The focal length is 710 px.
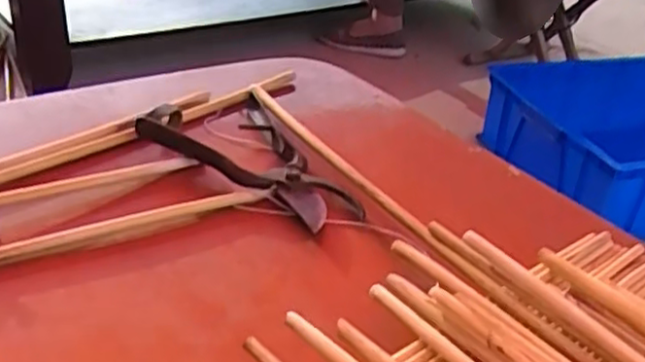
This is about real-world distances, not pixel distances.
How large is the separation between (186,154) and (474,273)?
0.804ft

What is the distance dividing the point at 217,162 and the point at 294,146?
0.232ft

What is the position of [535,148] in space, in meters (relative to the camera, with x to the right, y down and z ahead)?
(0.373, -0.057, 1.223)

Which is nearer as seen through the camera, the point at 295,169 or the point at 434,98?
the point at 295,169

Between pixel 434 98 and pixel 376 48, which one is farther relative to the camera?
pixel 376 48

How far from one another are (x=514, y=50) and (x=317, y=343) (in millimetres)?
1636

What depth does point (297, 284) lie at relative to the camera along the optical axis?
46.2cm

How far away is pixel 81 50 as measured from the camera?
1451 mm

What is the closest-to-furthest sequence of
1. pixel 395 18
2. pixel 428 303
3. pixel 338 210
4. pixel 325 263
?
pixel 428 303, pixel 325 263, pixel 338 210, pixel 395 18

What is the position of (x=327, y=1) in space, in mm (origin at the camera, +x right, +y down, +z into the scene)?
(16, -544, 2149)

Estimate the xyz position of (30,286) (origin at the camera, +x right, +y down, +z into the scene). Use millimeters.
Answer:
(-175, 63, 429)

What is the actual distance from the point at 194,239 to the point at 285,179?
3.40 inches

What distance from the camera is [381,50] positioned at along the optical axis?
6.141 ft

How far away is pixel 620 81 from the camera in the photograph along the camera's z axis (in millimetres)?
1529

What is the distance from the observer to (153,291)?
44.0cm

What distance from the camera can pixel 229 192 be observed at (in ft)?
1.727

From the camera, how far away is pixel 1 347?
1.268 ft

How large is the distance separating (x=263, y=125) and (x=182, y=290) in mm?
208

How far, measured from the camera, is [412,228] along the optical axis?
493mm

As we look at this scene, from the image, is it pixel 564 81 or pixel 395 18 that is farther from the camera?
pixel 395 18

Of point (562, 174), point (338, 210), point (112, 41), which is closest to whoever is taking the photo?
point (338, 210)

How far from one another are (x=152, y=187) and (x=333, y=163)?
0.138 meters

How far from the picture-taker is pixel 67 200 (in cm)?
49.7
